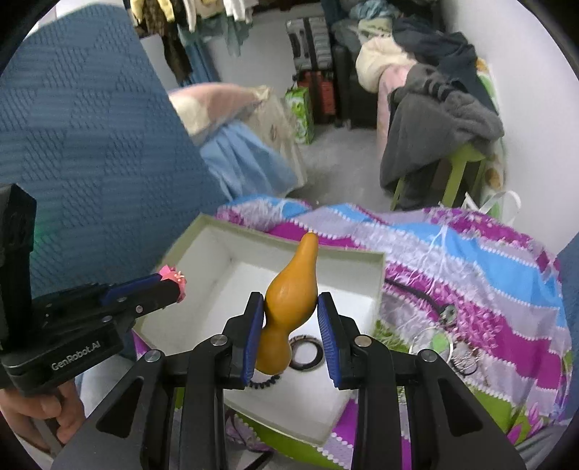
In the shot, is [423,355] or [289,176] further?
[289,176]

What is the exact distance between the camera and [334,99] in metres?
1.263

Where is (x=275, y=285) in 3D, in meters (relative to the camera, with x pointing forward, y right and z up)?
(0.120, -0.006, -0.024)

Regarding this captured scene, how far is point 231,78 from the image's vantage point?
5.839 ft

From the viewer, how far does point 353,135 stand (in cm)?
133.1

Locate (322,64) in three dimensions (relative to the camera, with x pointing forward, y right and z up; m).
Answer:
(1.072, 0.226, 1.125)

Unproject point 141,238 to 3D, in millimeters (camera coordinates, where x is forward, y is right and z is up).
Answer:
(266, -206, 5)

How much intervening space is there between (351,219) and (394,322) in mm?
184

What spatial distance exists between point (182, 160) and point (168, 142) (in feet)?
0.130

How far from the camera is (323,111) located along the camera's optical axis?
4.488 feet

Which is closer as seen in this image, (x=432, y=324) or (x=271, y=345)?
(x=271, y=345)

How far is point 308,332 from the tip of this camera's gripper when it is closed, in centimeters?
16.2

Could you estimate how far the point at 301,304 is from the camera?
11.1 cm

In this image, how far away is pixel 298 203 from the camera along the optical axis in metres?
0.428

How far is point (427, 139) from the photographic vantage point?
49.5 centimetres

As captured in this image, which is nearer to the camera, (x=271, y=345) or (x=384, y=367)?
(x=384, y=367)

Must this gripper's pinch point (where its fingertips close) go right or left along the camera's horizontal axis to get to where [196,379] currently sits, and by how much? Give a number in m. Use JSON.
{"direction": "left", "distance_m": 0.030}

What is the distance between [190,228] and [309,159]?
1.089m

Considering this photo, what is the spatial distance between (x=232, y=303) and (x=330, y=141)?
128.8 centimetres

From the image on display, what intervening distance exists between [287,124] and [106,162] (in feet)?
2.035

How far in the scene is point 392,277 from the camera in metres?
0.285

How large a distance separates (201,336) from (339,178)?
99.5cm

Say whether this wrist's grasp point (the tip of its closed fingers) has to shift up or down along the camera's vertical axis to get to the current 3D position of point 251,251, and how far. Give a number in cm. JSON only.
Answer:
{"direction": "up", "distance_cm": 2.3}

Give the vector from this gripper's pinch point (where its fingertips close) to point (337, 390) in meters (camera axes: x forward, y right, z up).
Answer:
(0.083, 0.057, -0.137)

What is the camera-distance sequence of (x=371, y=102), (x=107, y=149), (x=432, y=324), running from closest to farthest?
(x=107, y=149)
(x=432, y=324)
(x=371, y=102)

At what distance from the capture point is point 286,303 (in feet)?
0.364

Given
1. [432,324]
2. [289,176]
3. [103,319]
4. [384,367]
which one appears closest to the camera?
[384,367]
